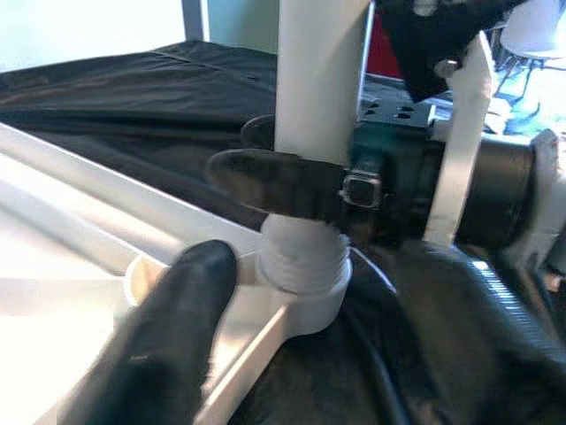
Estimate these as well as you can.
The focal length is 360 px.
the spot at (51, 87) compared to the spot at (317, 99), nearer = spot at (317, 99)
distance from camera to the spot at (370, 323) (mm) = 196
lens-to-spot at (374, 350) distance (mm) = 183
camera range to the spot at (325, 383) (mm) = 170
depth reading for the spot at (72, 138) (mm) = 423
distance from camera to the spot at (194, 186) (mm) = 330
